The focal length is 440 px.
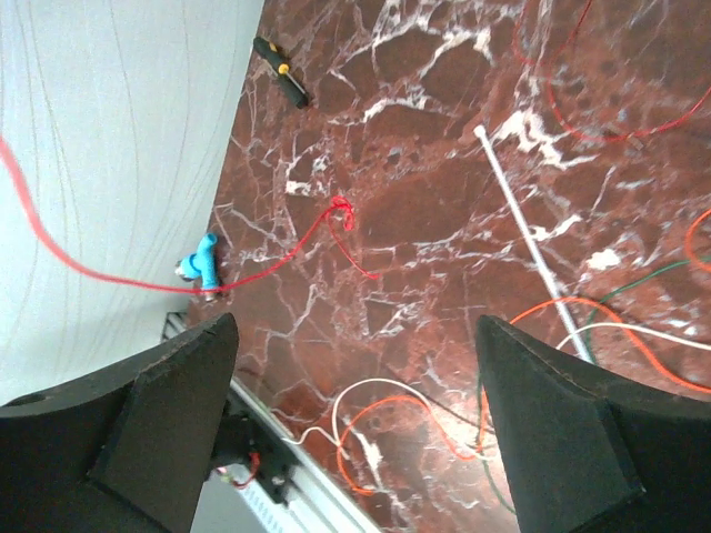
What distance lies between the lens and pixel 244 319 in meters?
0.626

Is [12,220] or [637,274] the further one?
[12,220]

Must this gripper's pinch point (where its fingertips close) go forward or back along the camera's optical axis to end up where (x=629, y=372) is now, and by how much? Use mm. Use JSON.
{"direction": "forward", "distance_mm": 153}

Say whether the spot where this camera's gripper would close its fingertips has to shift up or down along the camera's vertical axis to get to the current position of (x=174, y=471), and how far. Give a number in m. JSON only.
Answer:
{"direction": "down", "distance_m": 0.028}

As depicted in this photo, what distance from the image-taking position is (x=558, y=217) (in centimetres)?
34.3

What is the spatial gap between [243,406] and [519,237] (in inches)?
17.18

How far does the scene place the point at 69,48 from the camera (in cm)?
56.1

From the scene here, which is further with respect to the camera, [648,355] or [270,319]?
[270,319]

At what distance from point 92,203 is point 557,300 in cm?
64.0

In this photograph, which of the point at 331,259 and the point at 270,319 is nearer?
the point at 331,259

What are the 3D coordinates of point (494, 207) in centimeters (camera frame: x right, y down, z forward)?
(11.9, -5.5, 38.0)

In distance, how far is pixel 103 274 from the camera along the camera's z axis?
68.9 cm

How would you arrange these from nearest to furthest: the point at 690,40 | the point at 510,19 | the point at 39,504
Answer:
the point at 39,504 < the point at 690,40 < the point at 510,19

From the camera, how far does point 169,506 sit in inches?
3.79

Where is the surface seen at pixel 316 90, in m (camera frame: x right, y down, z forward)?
(-0.054, -0.230, 0.555)

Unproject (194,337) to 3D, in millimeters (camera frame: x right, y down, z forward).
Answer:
(-44, 18, 116)

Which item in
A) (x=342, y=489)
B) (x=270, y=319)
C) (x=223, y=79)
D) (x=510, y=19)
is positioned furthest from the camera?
(x=223, y=79)

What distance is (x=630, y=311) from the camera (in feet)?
0.999

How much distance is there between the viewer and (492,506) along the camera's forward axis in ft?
1.185

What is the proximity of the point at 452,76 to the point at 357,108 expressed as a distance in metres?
0.125

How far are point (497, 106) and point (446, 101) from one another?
5.6cm

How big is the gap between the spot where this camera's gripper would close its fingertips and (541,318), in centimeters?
24.9

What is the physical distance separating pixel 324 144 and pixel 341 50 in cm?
11.6

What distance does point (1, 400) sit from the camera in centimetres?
65.6

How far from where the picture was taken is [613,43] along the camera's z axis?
0.324 metres

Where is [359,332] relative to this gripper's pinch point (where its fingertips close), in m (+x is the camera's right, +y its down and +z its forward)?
(0.007, 0.050, 0.327)

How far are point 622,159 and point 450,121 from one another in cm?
15.8
